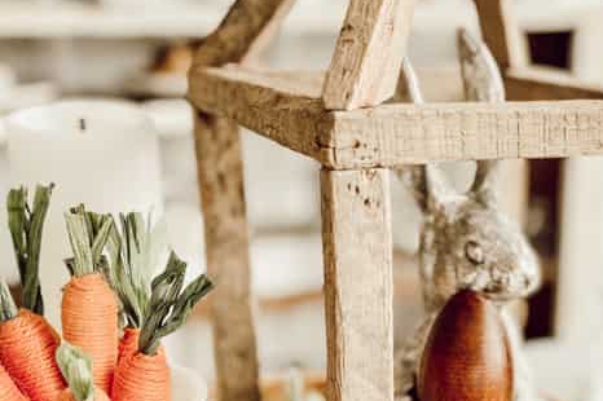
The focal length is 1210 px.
range the silver bunny figurine at pixel <500, 278> to the brown wooden egg at pixel <466, 368> = 0.04m.
straight-line distance the point at <212, 245> to the white pillar candle at pixel <84, 168> = 0.09m.
the brown wooden egg at pixel <466, 368>-the point at <212, 245> closer to camera = The brown wooden egg at pixel <466, 368>.
